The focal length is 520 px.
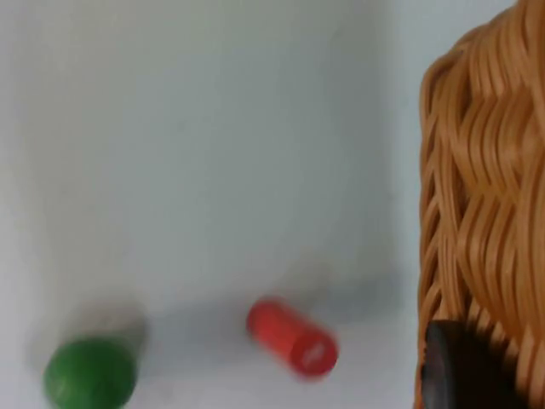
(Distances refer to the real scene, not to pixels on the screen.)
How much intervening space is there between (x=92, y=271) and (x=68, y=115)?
83 mm

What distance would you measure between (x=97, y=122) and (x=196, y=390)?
16.2 cm

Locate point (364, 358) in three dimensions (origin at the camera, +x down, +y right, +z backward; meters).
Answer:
(0.097, 0.060, -0.351)

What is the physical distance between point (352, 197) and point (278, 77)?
9.0cm

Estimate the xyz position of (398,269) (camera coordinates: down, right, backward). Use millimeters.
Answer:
(38, 83, -356)

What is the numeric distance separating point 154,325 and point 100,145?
10.4 centimetres

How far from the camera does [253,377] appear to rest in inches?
12.66

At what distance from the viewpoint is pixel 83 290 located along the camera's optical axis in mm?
280

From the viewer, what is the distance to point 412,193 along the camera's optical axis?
0.357 metres

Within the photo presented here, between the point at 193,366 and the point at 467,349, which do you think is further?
the point at 193,366

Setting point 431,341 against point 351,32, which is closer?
point 431,341

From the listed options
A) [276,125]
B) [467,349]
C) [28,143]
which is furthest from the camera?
[276,125]

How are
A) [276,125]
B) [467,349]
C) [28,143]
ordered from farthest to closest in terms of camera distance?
[276,125] → [28,143] → [467,349]

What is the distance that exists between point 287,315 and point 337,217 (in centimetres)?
7.8

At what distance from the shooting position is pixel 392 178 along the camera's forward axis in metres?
0.350

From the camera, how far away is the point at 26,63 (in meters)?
0.263

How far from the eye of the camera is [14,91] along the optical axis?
26.2 cm

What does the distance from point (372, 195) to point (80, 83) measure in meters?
0.188

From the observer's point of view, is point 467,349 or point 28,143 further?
point 28,143

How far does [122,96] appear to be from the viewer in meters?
0.281

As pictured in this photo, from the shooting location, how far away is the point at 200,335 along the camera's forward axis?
0.307 metres

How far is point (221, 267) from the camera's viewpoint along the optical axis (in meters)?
0.309

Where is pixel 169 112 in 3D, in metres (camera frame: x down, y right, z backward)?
(-0.056, -0.059, -0.291)
